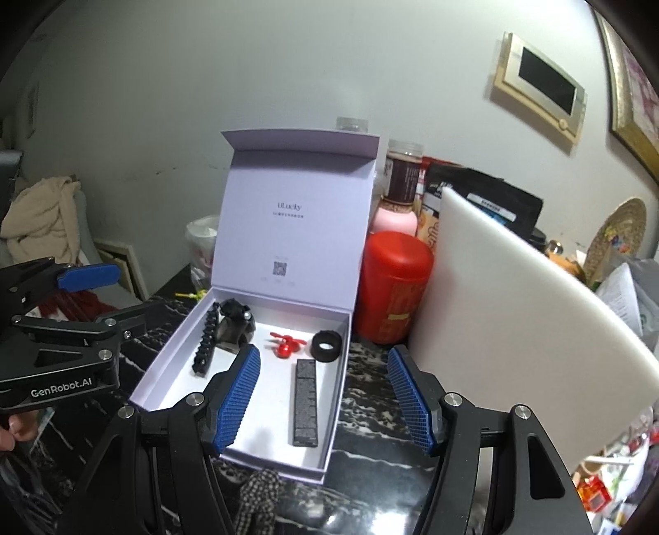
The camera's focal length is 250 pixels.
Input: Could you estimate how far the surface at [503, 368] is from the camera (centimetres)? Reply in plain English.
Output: From the viewpoint of this photo, the surface at [503, 368] is 16.3 cm away.
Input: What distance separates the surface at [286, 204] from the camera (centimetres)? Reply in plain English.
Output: The surface at [286, 204] lies at roughly 34.8 cm from the camera.
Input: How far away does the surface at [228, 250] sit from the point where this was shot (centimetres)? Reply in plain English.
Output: The depth of the surface at [228, 250] is 36.4 cm.
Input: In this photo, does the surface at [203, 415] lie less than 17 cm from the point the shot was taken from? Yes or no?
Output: yes
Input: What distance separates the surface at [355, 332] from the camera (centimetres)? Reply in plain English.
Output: The surface at [355, 332] has a depth from the camera of 39.6 cm.
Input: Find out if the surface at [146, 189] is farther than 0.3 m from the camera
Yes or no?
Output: yes
